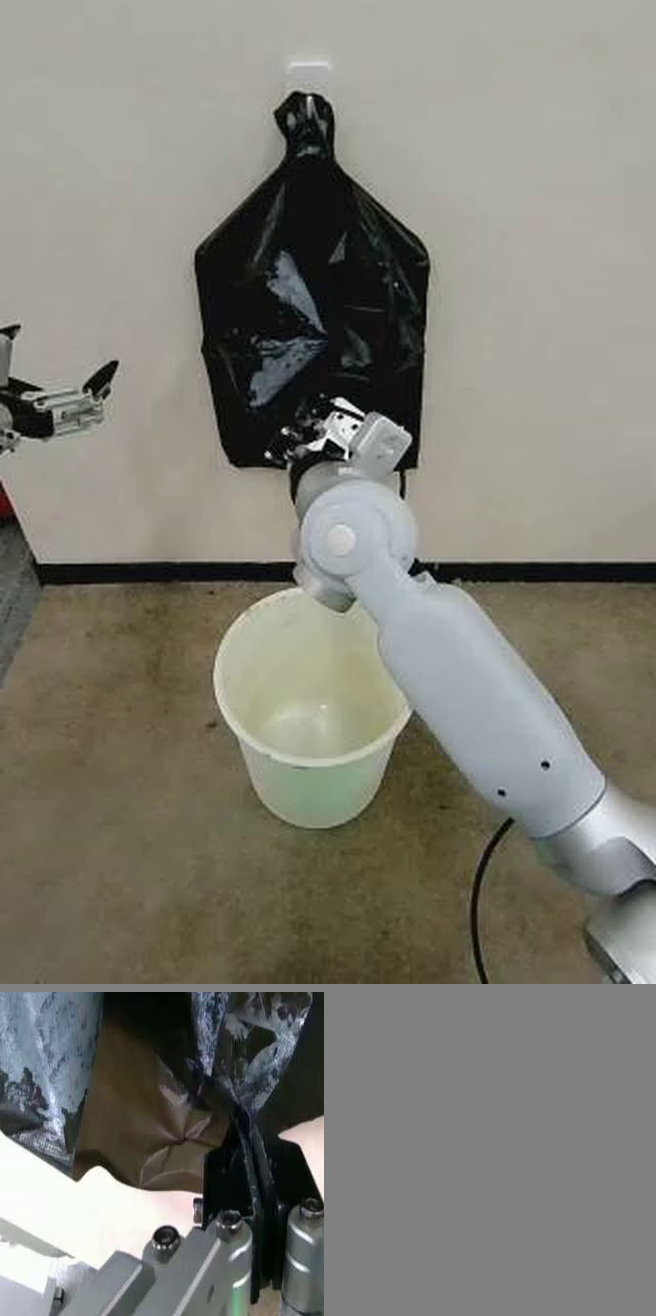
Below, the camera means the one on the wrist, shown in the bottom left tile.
Seen from the camera, the spot at pixel (23, 1208) lies at a depth of 52 centimetres.
Between the spot at pixel (235, 1176) and the spot at pixel (81, 1215), the nearer to the camera turns out to be the spot at pixel (235, 1176).
Between the spot at pixel (14, 1310) and the spot at pixel (317, 1163), the one lying at greater depth is the spot at pixel (14, 1310).
